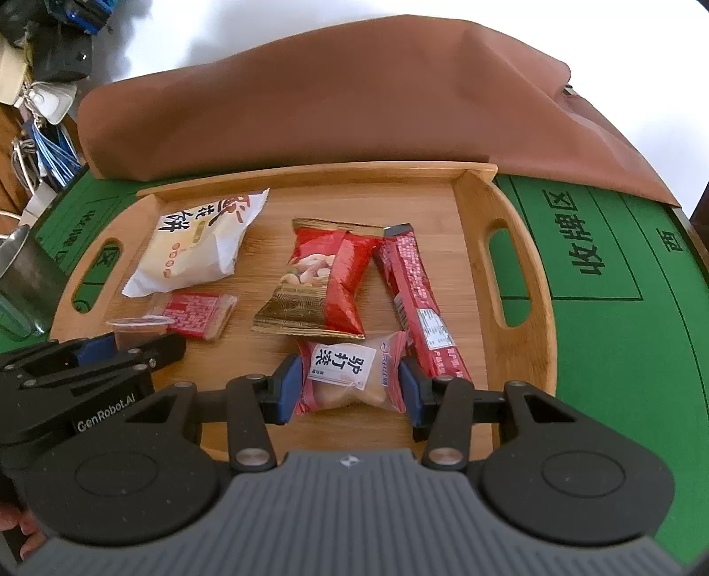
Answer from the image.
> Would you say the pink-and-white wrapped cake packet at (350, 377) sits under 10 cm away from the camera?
no
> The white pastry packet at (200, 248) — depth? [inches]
around 8.5 in
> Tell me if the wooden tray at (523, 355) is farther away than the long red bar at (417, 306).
no
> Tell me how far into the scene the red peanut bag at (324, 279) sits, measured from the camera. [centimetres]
around 18.0 cm
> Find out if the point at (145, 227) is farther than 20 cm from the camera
yes
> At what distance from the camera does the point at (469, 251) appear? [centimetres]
around 22.8 cm
